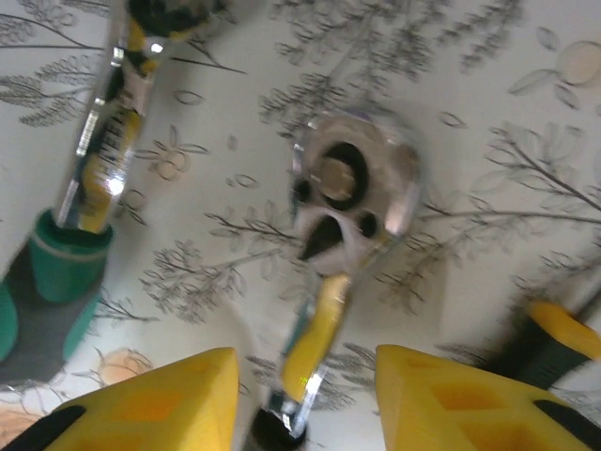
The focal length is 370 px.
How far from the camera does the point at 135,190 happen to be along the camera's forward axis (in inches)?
3.72

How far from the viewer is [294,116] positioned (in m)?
0.085

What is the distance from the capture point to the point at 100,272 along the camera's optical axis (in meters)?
0.090

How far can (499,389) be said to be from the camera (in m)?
0.068

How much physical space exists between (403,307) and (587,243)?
47mm

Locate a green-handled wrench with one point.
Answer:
[80, 197]

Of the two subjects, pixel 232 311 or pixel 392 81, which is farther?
pixel 232 311

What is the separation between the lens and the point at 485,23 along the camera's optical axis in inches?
2.97

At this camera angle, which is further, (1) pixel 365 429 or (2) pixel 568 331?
(1) pixel 365 429

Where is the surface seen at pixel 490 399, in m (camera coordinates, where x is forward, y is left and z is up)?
(0.067, -0.035, -0.032)

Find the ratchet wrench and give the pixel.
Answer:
(349, 188)

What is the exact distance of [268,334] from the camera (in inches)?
4.10

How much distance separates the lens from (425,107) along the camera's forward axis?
82 millimetres

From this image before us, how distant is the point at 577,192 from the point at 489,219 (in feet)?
0.066

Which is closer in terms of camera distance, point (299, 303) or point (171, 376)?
point (171, 376)

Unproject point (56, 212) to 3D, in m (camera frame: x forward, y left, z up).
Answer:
(0.082, 0.055, 0.003)

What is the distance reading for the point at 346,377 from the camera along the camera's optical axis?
0.349 ft

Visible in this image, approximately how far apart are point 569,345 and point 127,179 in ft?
0.375
